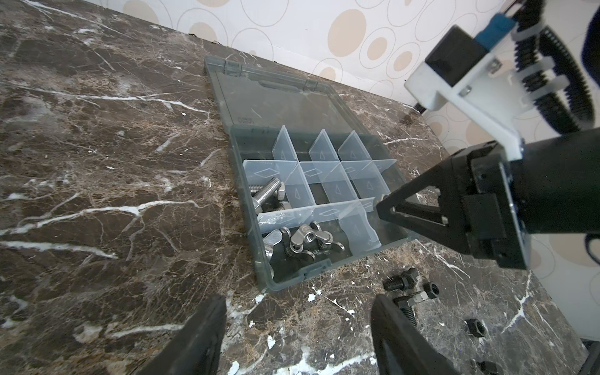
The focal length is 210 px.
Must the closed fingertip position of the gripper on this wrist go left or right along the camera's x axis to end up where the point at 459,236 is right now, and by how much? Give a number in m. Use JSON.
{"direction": "right", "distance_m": 0.119}

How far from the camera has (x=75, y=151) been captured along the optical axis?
0.745ft

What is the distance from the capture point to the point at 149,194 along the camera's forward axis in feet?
0.772

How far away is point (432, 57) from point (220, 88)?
322 mm

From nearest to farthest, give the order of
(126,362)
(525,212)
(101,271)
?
(525,212)
(126,362)
(101,271)

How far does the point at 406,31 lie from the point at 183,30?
0.574m

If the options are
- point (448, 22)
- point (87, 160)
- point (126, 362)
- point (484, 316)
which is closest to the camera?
point (126, 362)

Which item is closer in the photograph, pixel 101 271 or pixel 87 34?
pixel 101 271

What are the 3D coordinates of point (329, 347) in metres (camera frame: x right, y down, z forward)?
(0.036, 0.166, 0.232)

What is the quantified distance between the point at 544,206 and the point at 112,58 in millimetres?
500

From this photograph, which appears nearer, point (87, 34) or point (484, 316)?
point (87, 34)

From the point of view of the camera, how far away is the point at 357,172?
1.222 feet

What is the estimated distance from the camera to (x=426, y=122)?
800 millimetres

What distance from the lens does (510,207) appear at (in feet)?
0.415

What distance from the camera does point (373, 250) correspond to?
26.4 cm

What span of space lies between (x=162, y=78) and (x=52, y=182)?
20.5 cm

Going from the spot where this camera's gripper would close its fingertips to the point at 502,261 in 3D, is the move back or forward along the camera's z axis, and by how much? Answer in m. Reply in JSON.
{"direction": "forward", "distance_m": 0.039}

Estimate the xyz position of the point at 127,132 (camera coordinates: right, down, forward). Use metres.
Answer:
(-0.211, -0.063, 0.262)

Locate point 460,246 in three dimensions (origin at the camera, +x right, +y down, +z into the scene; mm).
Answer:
(120, 41, 154)

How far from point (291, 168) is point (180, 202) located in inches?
5.48

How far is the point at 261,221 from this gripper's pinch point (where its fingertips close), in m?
0.135

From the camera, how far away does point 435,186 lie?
16.1 cm

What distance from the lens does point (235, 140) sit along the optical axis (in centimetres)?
26.6

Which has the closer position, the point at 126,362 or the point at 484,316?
the point at 126,362

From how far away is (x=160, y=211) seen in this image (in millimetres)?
231

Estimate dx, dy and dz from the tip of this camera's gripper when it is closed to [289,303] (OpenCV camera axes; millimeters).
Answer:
(-9, 73, 143)

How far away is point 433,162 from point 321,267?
1.743ft
